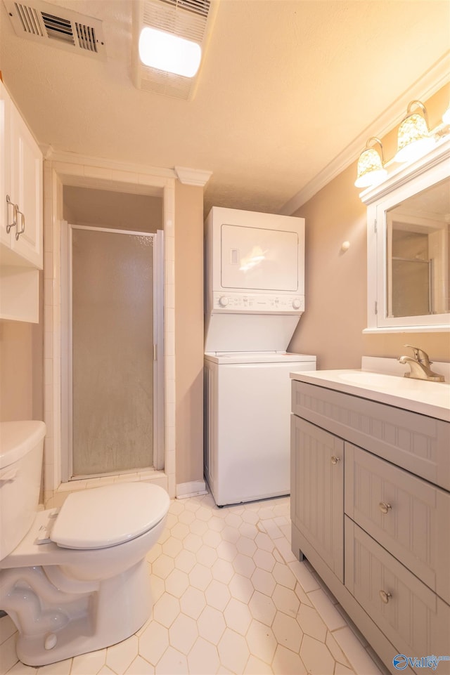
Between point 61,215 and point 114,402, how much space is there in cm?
139

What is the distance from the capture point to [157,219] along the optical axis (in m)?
2.48

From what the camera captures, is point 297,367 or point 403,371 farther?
point 297,367

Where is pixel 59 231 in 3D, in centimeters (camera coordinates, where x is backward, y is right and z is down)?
(-180, -110, -71)

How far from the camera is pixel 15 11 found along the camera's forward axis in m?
0.94

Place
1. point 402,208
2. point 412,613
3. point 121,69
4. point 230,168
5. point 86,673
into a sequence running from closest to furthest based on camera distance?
point 412,613
point 86,673
point 121,69
point 402,208
point 230,168

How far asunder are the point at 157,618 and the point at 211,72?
2273 mm

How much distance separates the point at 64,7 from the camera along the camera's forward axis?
36.4 inches

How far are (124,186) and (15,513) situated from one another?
1.92 meters

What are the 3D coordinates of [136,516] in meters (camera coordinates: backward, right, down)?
(-1.03, -0.34, 0.68)

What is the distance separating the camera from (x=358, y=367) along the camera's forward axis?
165cm

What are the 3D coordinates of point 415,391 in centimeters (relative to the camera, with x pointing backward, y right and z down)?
(-92, 65, 18)

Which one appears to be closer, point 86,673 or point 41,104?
point 86,673

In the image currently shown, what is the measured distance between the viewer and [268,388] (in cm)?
183

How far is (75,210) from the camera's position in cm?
242

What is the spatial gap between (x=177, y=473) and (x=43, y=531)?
1.00 meters

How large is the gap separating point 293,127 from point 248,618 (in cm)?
231

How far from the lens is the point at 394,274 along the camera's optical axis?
1.42 metres

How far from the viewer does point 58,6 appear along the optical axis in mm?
922

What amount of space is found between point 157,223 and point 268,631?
2735 millimetres

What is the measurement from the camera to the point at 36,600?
986 millimetres

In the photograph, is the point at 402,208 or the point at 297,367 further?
the point at 297,367

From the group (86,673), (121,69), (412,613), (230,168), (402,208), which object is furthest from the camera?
(230,168)
